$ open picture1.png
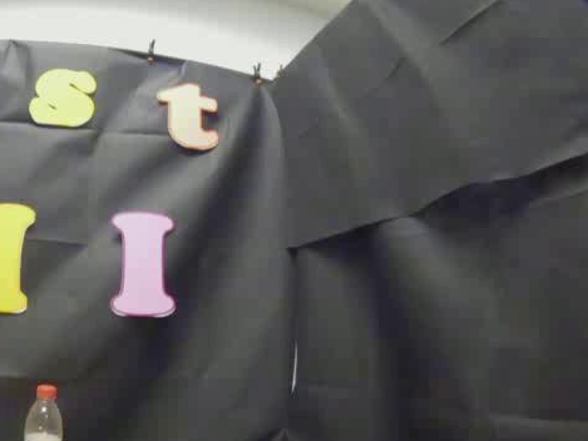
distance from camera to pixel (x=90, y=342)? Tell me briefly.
Pixel (x=90, y=342) lies at roughly 847mm from the camera.
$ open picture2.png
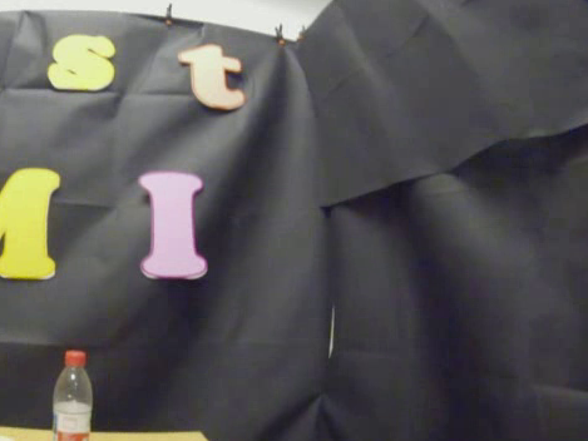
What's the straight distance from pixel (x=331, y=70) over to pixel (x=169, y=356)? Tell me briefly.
Between pixel (x=331, y=70) and pixel (x=169, y=356), the distance is 1081mm.
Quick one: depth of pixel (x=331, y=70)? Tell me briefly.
In this image, the depth of pixel (x=331, y=70) is roughly 1213mm.
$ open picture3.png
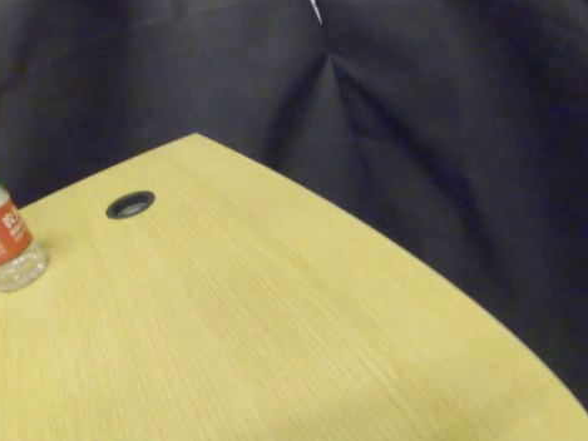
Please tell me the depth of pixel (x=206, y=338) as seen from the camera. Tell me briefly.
The distance from the camera to pixel (x=206, y=338) is 216mm.
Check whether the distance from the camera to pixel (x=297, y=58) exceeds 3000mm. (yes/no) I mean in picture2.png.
No
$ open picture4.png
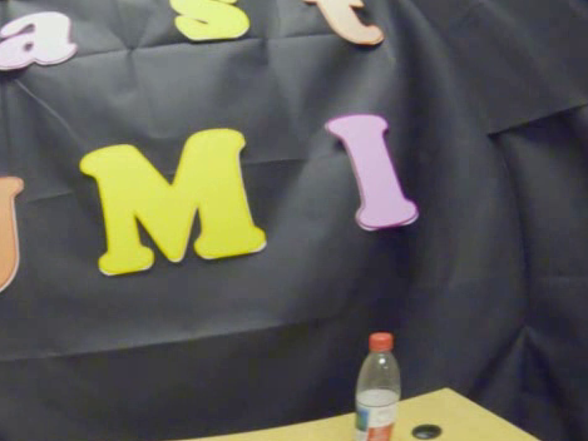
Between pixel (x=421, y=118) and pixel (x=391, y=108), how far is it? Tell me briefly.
From pixel (x=391, y=108) to pixel (x=421, y=118) it is 99mm.
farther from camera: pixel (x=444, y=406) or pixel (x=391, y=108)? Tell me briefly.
Of the two, pixel (x=444, y=406) and pixel (x=391, y=108), the farther is pixel (x=391, y=108).
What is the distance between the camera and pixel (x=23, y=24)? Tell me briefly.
In camera coordinates, pixel (x=23, y=24) has a depth of 811mm.
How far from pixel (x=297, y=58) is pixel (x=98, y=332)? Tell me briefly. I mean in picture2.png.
Going straight from pixel (x=98, y=332) to pixel (x=297, y=58) covers 1234mm.
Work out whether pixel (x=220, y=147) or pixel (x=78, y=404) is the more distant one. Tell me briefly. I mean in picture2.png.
Between pixel (x=78, y=404) and pixel (x=220, y=147), the one that lies farther from the camera is pixel (x=220, y=147).
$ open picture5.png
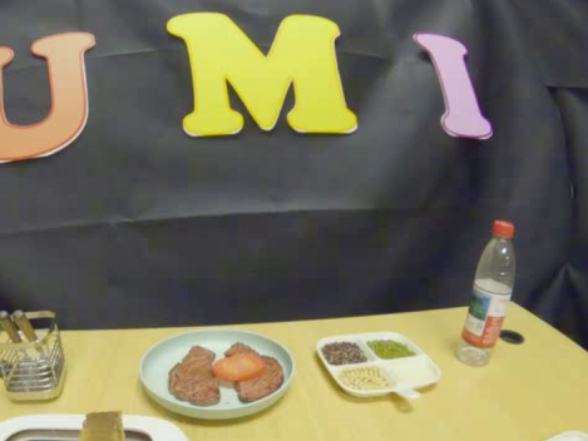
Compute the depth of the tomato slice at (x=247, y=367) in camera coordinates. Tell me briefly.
The tomato slice at (x=247, y=367) is at a depth of 484mm.
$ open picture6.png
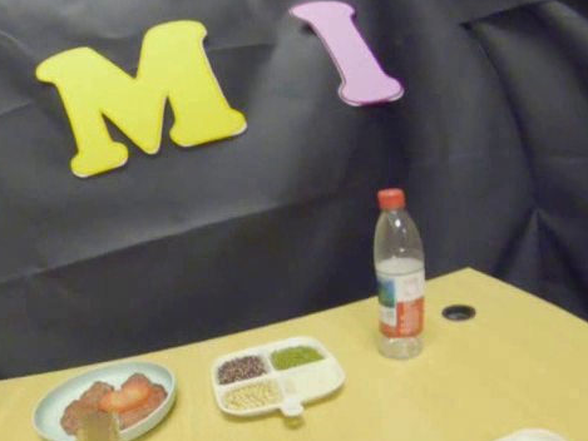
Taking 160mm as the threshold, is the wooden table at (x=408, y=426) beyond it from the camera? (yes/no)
Yes
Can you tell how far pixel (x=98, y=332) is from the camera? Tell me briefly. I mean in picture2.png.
The camera sees pixel (x=98, y=332) at a depth of 834mm.
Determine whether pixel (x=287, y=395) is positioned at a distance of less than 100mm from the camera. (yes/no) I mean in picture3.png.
No
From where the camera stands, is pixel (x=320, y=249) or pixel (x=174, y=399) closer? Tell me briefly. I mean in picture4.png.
Comparing pixel (x=320, y=249) and pixel (x=174, y=399), the smaller distance from the camera belongs to pixel (x=174, y=399).
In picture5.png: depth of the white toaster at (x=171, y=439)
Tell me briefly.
From the lens, the white toaster at (x=171, y=439) is about 164mm away.
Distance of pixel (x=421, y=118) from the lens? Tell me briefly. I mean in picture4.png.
Pixel (x=421, y=118) sits 1058mm from the camera.
